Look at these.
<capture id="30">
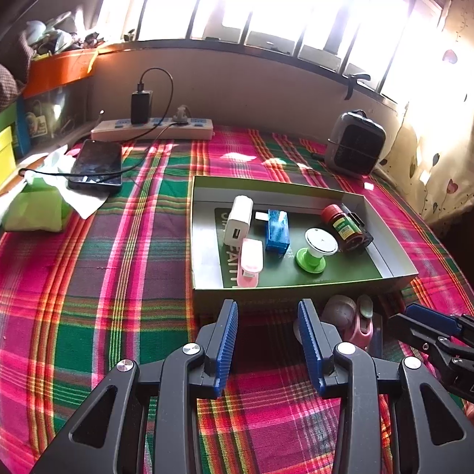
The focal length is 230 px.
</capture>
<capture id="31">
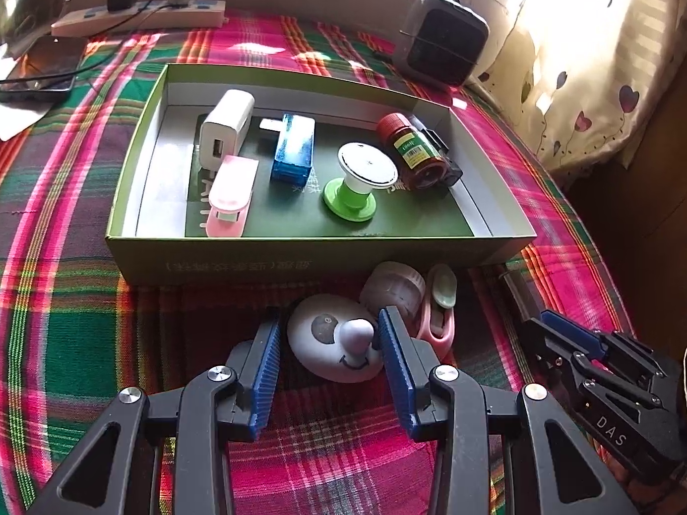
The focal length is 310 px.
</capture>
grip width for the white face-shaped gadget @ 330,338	34mm.
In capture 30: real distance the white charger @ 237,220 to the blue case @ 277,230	49mm.
